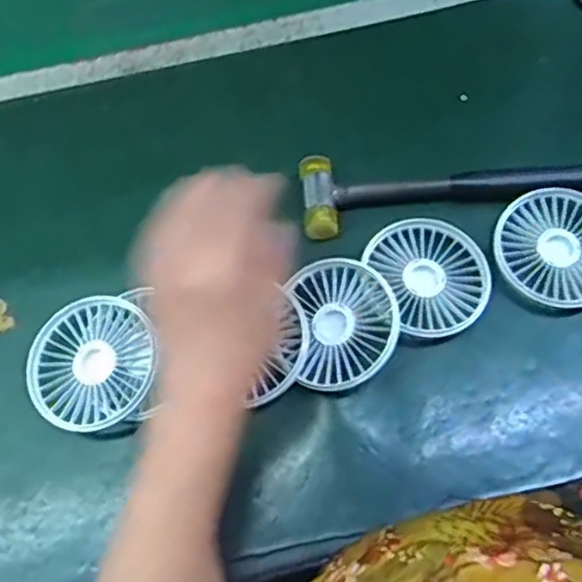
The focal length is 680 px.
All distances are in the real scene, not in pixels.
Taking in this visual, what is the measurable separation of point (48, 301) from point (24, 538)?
6.26 inches

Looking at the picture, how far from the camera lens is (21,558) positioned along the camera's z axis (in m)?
0.419

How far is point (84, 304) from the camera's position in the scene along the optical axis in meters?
0.462

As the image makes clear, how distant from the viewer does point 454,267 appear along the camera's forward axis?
1.568ft

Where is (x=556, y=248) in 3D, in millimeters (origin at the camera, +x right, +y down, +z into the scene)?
(190, -31, 481)

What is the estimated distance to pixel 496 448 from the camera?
43.2cm

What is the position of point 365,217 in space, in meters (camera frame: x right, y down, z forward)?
(0.055, -0.054, 0.497)

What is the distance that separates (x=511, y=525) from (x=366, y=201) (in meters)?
0.250

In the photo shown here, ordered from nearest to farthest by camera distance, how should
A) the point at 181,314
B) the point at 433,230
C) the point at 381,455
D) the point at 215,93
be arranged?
the point at 181,314 < the point at 381,455 < the point at 433,230 < the point at 215,93

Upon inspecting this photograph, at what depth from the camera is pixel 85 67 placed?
0.575 meters

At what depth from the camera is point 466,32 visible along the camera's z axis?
0.552 metres

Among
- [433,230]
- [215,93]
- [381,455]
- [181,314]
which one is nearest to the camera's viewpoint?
[181,314]

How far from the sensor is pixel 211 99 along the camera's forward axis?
533mm

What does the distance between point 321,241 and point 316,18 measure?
8.71 inches

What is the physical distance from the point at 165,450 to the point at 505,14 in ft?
1.460

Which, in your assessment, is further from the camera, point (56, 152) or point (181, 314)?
point (56, 152)

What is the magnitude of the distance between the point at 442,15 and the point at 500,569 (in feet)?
1.497

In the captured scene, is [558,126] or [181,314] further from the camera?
[558,126]

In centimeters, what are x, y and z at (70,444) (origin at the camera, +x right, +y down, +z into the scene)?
(-14.4, 10.1, 44.6)

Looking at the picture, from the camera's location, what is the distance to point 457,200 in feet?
1.634

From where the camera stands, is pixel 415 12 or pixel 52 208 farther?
pixel 415 12

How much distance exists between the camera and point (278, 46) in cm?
57.0

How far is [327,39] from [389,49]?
0.052m
